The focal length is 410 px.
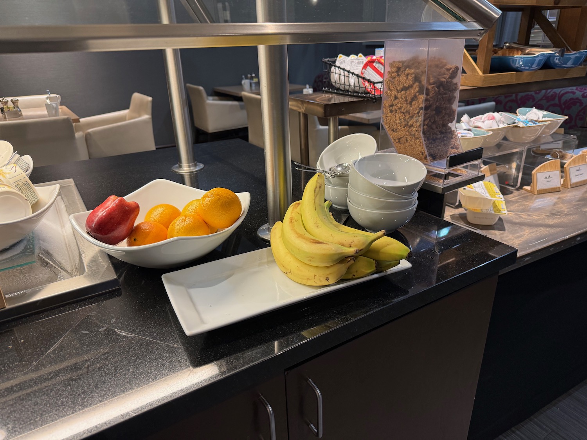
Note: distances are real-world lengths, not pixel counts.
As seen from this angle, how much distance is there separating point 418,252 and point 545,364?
30.6 inches

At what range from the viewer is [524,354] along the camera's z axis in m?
1.07

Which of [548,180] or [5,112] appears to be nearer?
[548,180]

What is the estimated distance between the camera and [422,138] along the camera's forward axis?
32.8 inches

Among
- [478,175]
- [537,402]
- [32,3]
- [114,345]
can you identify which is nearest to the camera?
[32,3]

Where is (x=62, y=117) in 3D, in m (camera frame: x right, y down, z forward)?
(-1.32, -0.59, 2.33)

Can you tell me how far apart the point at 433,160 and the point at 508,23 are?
5.11 m

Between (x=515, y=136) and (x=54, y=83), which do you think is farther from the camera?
(x=54, y=83)

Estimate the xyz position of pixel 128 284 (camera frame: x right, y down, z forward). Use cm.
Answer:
(-24, 9, 60)

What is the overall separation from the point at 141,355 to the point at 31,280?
0.78ft

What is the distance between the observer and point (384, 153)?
29.2 inches

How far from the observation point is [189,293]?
1.76 feet

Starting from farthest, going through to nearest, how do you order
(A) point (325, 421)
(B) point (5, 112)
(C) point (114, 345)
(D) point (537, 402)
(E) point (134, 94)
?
(E) point (134, 94)
(B) point (5, 112)
(D) point (537, 402)
(A) point (325, 421)
(C) point (114, 345)

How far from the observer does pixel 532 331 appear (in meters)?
1.05

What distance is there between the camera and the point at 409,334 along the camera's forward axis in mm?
623

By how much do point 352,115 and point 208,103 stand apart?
5.84 feet

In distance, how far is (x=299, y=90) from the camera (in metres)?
4.11

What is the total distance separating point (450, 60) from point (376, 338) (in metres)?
0.57

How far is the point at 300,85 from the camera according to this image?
4.89 metres

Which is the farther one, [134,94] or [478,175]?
[134,94]

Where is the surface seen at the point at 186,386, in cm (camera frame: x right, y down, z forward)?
(-11, 17, 43)

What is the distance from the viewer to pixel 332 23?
482mm

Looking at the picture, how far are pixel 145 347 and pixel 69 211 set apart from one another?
1.45 ft
